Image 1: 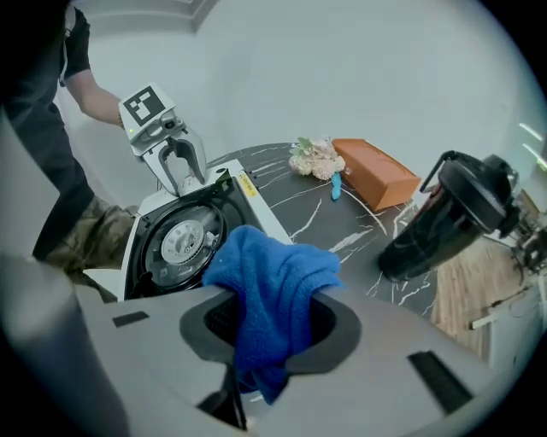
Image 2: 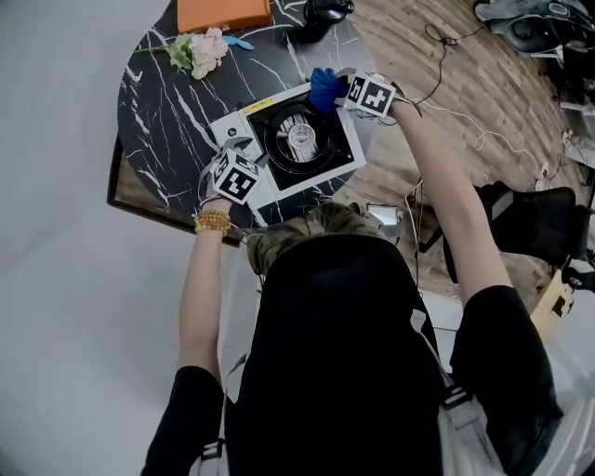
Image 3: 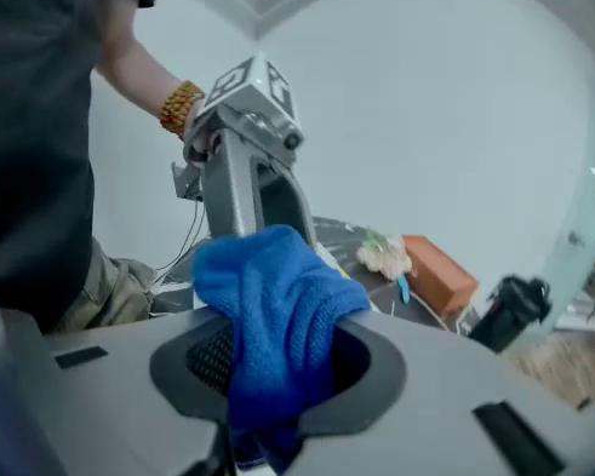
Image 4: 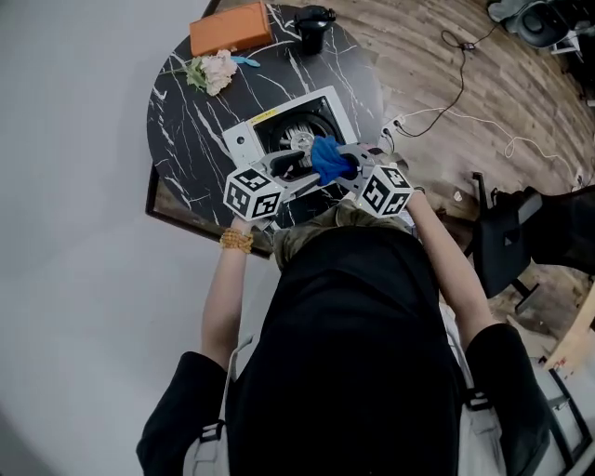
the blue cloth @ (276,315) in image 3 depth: 7.6cm
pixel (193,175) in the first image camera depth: 25.0cm
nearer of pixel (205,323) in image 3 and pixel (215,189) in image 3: pixel (205,323) in image 3
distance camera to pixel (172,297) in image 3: 29.1cm
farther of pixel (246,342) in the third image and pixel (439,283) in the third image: pixel (439,283) in the third image
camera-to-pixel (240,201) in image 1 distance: 19.1cm
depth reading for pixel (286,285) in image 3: 8.3cm
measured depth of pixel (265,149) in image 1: 53.1cm
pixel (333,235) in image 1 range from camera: 22.7cm
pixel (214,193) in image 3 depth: 11.1cm
